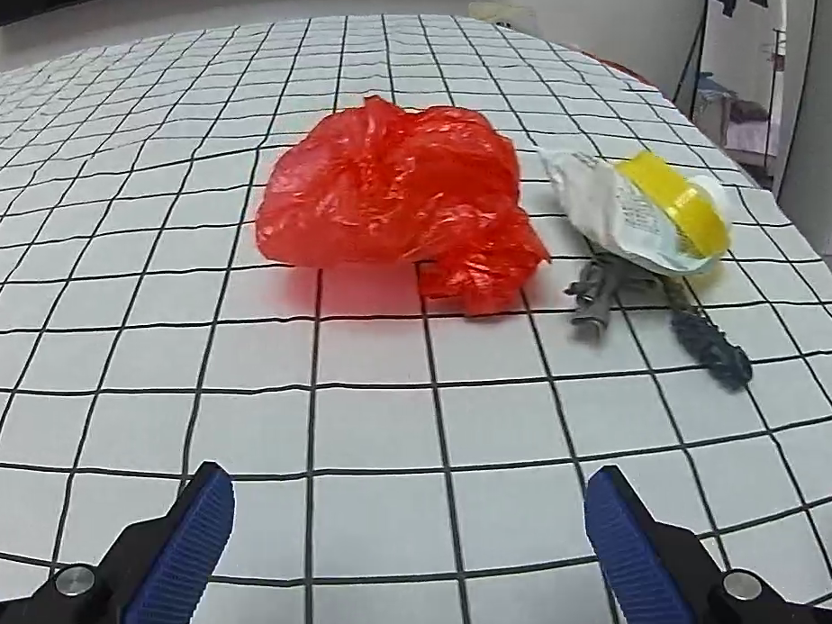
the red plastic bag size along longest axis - 4.4 inches.
